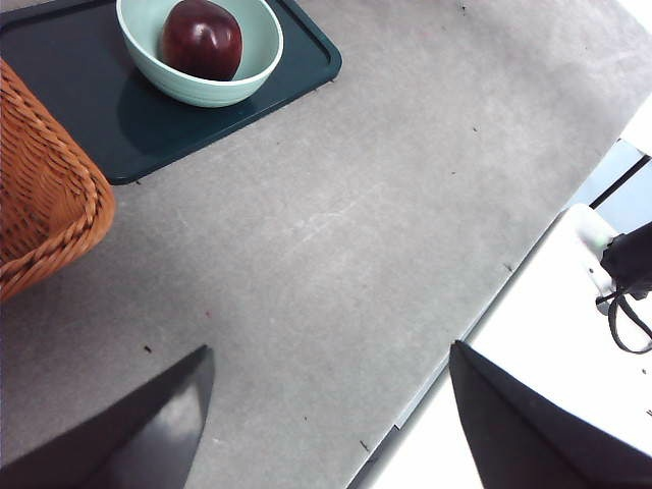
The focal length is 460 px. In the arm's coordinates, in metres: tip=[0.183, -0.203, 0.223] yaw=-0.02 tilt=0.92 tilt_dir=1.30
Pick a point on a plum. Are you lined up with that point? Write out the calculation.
Plum: pixel (202, 39)
Where the gripper would land, going straight down: (233, 447)
Offset right in the image ≈ -0.061 m
Offset up in the image ≈ 0.265 m
Image right, in the arm's axes = (cos(yaw), sin(yaw)) = (cos(-0.02), sin(-0.02)) = (1.000, -0.020)
Image up, in the arm's axes = (-sin(yaw), cos(yaw)) = (0.020, 1.000)
Move = offset right × image right + offset up × image up = -0.061 × (1.000, -0.020) + 0.265 × (0.020, 1.000) = (-0.056, 0.266) m
Target = tip + move = (0.183, -0.203) + (-0.056, 0.266) = (0.127, 0.063) m
Distance to move = √((-0.056)² + 0.266²) = 0.272 m
Lined up (within 0.02 m)? 0.272 ≥ 0.02, so no
